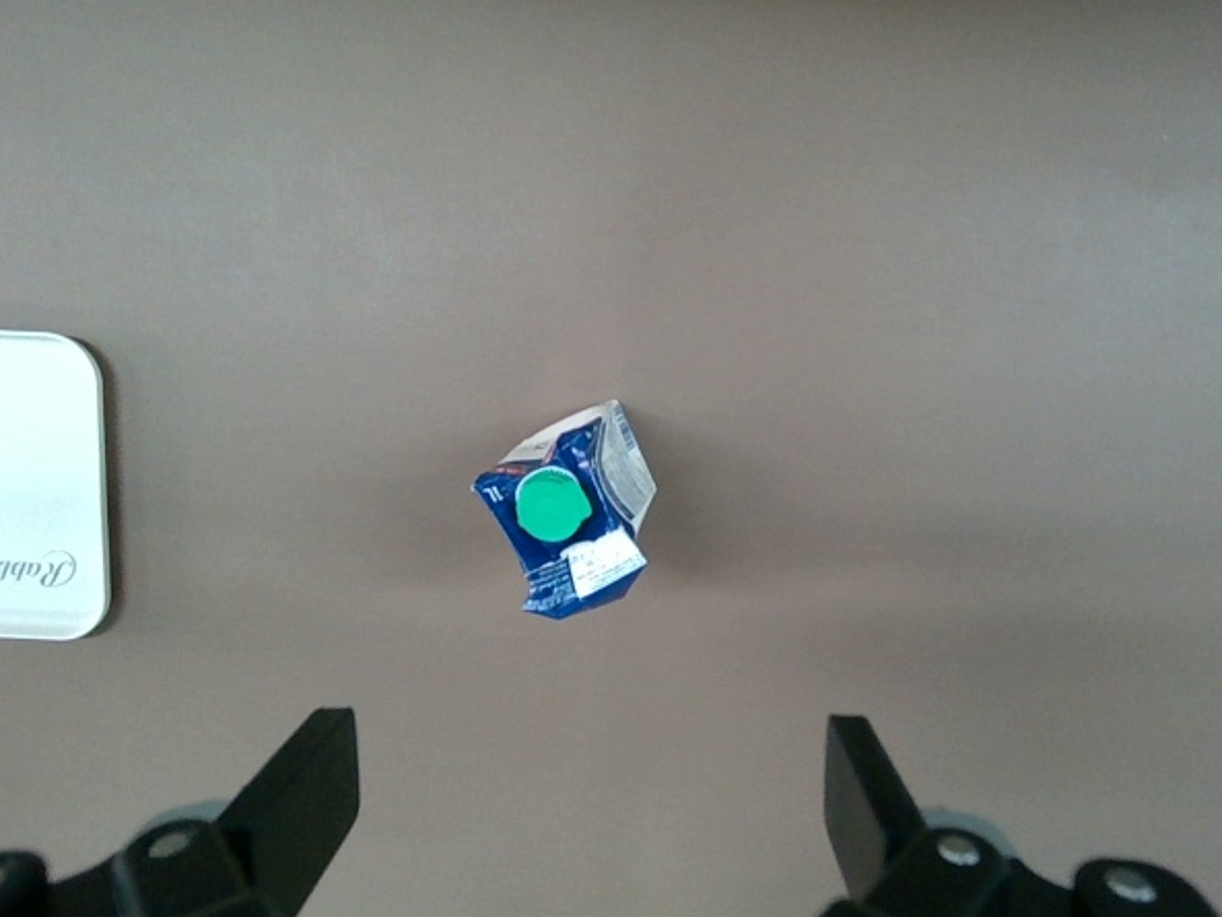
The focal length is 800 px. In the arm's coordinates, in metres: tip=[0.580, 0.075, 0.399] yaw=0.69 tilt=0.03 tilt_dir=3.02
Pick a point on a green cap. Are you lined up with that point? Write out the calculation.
Green cap: pixel (553, 503)
Where the gripper would land: (643, 485)
Offset right in the image ≈ -0.040 m
Offset up in the image ≈ 0.011 m (measured in the arm's xy plane; from this camera angle, the point appears below the landing spot)
Image right, in the arm's axes = (cos(yaw), sin(yaw)) = (cos(0.69), sin(0.69)) = (0.771, 0.637)
Image up, in the arm's axes = (-sin(yaw), cos(yaw)) = (-0.637, 0.771)
Move = offset right × image right + offset up × image up = -0.040 × (0.771, 0.637) + 0.011 × (-0.637, 0.771) = (-0.038, -0.017) m
New position = tip + move = (0.580, 0.075) + (-0.038, -0.017) = (0.542, 0.058) m
Length of the move = √((-0.038)² + (-0.017)²) = 0.042 m
Lined up (within 0.02 m)? 0.042 ≥ 0.02, so no
